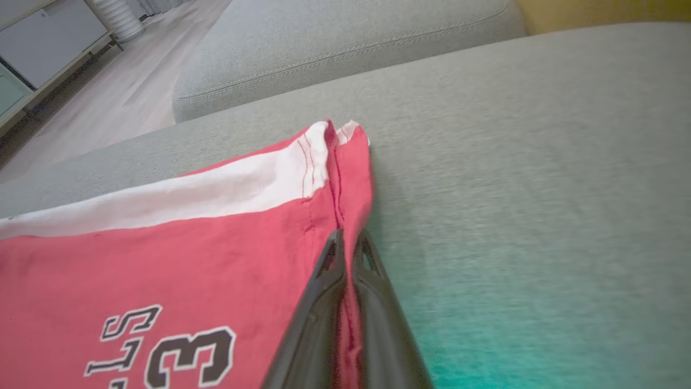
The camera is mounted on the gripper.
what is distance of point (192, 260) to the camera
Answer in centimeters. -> 12.2
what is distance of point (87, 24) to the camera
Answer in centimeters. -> 191.4
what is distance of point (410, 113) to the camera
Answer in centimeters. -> 17.2
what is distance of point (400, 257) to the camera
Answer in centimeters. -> 11.2
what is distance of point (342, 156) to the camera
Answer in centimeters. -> 13.1
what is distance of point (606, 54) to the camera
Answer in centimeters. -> 17.4
